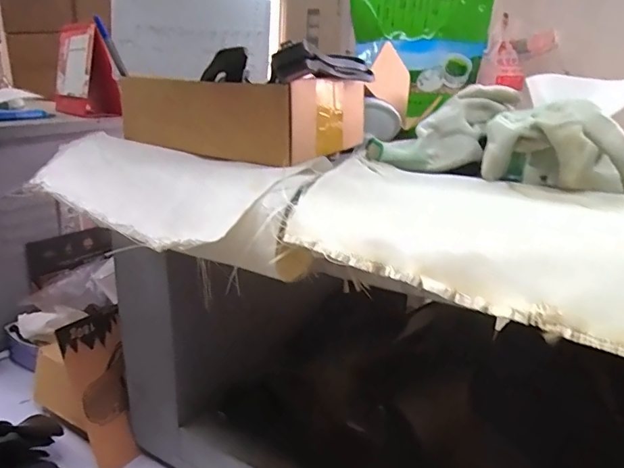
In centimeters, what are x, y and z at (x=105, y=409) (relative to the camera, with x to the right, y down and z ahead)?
(-28.4, 24.1, 63.0)

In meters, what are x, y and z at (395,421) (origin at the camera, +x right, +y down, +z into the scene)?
(0.109, 0.244, 0.596)

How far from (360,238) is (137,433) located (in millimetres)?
511

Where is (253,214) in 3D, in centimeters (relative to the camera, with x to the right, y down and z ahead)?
(-4.6, -1.5, 36.5)

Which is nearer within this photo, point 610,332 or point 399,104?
point 610,332

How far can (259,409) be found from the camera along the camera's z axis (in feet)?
1.939

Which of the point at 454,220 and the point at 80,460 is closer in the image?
the point at 454,220

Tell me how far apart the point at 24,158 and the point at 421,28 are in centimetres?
71.6

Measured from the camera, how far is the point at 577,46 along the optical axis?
6.533 ft

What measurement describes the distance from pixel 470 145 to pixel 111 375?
0.554 meters

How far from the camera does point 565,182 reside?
0.358m

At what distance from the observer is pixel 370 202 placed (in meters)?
0.351

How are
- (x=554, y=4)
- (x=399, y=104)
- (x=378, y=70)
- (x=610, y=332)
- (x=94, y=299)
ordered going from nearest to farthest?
1. (x=610, y=332)
2. (x=378, y=70)
3. (x=399, y=104)
4. (x=94, y=299)
5. (x=554, y=4)

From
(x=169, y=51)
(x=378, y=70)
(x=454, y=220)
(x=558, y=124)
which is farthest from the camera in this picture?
(x=169, y=51)

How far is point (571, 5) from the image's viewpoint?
6.282 ft

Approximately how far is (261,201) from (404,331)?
50.2 centimetres

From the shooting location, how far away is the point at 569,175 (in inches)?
13.84

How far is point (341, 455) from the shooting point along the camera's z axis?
0.561m

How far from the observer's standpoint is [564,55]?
202.6cm

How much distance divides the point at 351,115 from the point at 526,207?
0.253 meters

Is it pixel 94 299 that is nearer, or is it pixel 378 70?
pixel 378 70

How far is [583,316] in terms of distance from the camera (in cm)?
25.3

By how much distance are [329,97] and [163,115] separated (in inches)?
7.66
